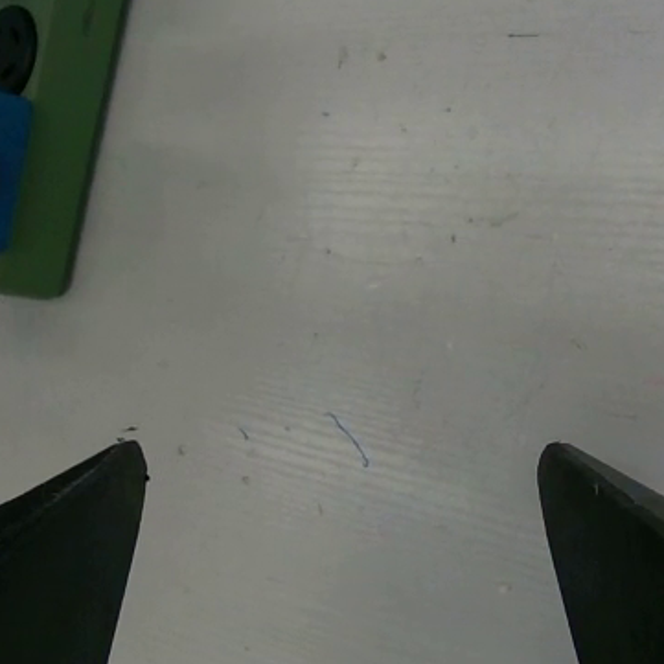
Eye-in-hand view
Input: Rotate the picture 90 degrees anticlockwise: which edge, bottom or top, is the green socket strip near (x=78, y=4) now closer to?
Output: bottom
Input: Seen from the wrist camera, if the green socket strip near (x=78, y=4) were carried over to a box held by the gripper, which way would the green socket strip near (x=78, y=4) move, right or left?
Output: right
